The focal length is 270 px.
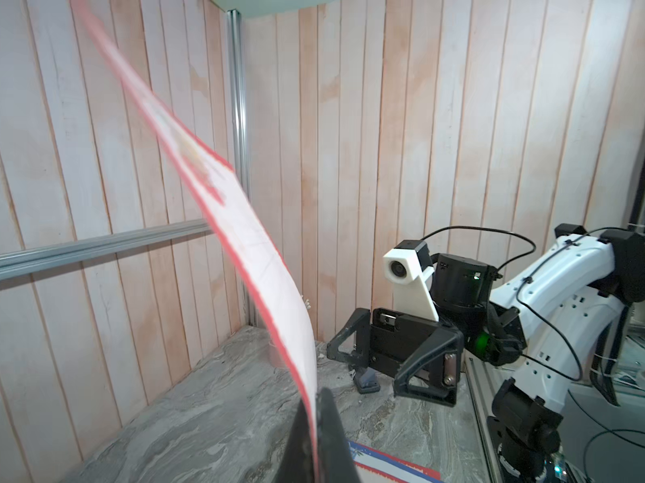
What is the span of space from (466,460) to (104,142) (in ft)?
2.918

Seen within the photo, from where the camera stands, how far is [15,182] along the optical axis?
1.348 feet

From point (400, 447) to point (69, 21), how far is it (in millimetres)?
942

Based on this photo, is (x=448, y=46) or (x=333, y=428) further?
(x=448, y=46)

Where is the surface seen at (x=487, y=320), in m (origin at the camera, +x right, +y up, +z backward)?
(0.205, -0.092, -0.341)

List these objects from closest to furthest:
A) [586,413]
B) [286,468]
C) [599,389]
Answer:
[286,468] < [586,413] < [599,389]

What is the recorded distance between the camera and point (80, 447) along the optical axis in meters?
0.487

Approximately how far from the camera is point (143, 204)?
23.73 inches

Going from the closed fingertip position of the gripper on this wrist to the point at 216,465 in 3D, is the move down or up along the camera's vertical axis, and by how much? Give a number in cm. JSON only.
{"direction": "down", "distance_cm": 33.0}

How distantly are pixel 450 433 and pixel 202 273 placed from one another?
2.292 feet

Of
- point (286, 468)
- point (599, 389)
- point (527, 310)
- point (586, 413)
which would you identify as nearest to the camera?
point (286, 468)

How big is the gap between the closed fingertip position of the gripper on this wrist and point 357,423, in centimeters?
56.9

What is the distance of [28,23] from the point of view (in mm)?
422

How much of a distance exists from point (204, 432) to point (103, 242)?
1.340 ft

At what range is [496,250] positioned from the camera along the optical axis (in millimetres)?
710

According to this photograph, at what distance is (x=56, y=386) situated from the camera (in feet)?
1.499

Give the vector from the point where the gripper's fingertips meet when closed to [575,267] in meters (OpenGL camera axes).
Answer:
(0.358, 0.018, -0.294)

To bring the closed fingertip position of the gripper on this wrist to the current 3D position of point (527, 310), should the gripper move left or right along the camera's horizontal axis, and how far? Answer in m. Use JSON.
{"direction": "right", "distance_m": 0.276}

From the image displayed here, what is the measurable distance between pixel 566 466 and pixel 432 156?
647 mm

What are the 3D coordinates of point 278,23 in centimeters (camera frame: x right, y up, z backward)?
(-12.7, 58.2, -78.3)

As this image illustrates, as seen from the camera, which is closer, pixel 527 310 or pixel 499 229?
pixel 527 310

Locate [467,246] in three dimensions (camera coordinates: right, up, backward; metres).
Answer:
(0.386, -0.013, -0.730)

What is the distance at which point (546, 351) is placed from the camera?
448mm

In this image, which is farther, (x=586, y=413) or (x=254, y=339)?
(x=254, y=339)

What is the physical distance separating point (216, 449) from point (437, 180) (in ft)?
2.501

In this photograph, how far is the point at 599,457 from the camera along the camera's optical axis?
1.656 ft

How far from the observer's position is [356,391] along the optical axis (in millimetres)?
652
